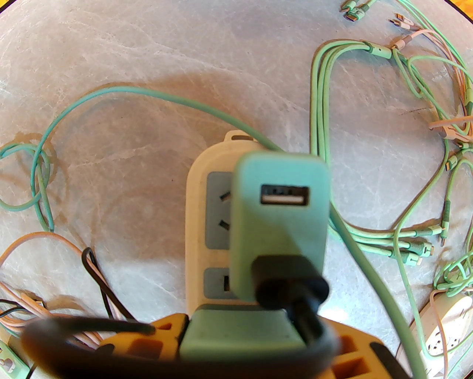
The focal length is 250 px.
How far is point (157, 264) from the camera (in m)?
0.13
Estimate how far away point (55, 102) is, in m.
0.12
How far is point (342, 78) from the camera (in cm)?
14.1
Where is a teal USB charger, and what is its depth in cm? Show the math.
Pixel: (279, 191)
Edges: (231, 225), (327, 228)
Span in pixels = sqrt((327 - 231)^2 + (228 - 225)^2) = 96 px
Actual span ≈ 2.5 cm
Depth = focal length * actual span / span in pixels = 250 * 2.5 / 96 = 6.5 cm
